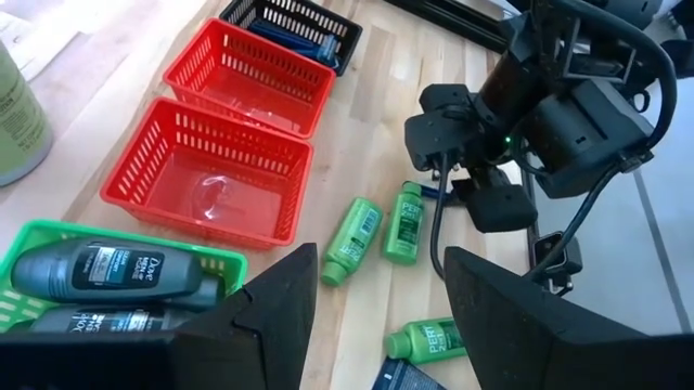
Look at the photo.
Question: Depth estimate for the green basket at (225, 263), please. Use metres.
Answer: ~0.277 metres

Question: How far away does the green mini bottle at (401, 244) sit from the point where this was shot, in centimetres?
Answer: ~36.9 centimetres

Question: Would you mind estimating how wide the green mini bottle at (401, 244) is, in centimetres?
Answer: ~3.3 centimetres

